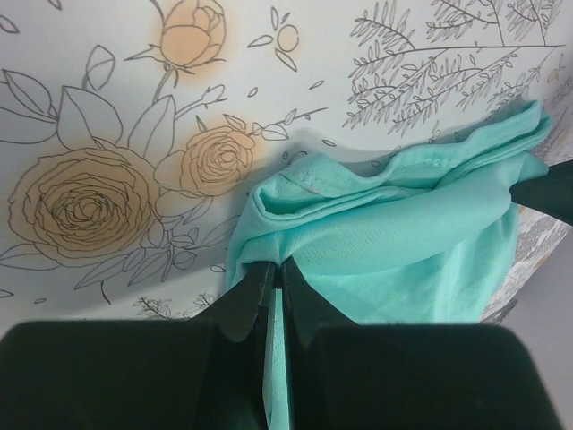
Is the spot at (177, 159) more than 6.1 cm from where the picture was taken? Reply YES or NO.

YES

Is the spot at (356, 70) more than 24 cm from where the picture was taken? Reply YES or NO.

NO

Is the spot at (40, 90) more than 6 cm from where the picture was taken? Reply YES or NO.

YES

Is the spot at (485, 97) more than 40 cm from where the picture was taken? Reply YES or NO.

NO

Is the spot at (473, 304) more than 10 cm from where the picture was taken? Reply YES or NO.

YES

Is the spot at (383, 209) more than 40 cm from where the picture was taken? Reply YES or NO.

NO

